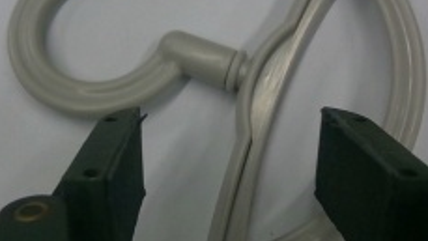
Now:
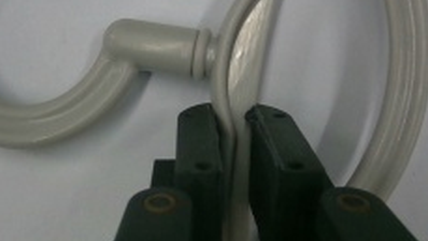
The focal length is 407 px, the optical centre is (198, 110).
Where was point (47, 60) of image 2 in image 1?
[108, 52]
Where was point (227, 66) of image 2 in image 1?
[254, 82]
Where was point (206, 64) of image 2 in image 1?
[238, 77]
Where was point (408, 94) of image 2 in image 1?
[403, 129]
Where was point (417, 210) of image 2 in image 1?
hidden
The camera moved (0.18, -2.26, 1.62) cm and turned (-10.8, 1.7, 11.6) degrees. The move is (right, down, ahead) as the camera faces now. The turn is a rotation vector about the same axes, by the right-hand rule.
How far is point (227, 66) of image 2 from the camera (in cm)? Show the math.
In image 1: (254, 82)
Lens distortion: small
Without the rotation = (254, 82) rotated by (10.8, -1.7, -11.6) degrees = (229, -6)
Disparity in y = -6 − 66 = -72 px
Pixels from centre = -6 − 110 = -116 px
Depth = (focal length × move down − pixels from centre × move ahead) / disparity = (407 × (-2.26) − (-116) × 1.62) / (-72) = (-919.82 − (-187.92)) / (-72) = -731.9 / (-72) = 10.2 cm
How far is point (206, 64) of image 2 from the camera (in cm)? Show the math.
In image 1: (238, 77)
Lens distortion: small
Without the rotation = (238, 77) rotated by (10.8, -1.7, -11.6) degrees = (211, -8)
Disparity in y = -8 − 64 = -72 px
Pixels from centre = -8 − 110 = -118 px
Depth = (focal length × move down − pixels from centre × move ahead) / disparity = (407 × (-2.26) − (-118) × 1.62) / (-72) = (-919.82 − (-191.16)) / (-72) = -728.66 / (-72) = 10.1 cm
